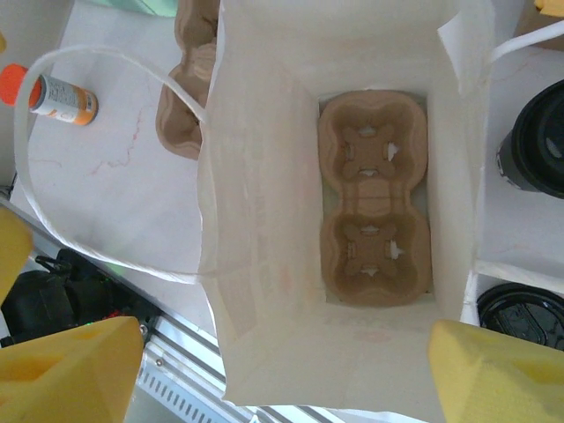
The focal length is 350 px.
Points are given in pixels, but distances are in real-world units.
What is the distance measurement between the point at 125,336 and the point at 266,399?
0.303ft

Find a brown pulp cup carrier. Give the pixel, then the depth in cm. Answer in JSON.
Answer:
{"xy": [374, 198], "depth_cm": 34.3}

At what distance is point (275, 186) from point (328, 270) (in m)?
0.128

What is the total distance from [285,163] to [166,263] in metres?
0.275

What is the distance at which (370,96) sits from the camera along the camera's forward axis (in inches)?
13.58

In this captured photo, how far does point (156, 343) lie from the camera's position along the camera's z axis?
48.4 centimetres

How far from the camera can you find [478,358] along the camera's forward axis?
0.071 m

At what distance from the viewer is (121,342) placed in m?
0.084

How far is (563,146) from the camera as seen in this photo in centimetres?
23.7

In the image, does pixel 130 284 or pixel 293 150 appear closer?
pixel 293 150

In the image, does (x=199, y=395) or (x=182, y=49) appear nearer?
(x=182, y=49)

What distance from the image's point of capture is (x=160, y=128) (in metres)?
0.391

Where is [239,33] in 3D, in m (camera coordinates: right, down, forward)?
(-0.022, -0.097, 0.187)

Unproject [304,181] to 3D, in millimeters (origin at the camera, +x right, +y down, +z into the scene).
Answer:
(23, -28, 325)

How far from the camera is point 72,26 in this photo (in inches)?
21.16

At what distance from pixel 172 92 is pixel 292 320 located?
11.10 inches

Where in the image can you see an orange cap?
[12, 85]

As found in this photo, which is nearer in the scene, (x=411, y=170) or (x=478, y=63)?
(x=478, y=63)

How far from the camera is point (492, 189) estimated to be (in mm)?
356
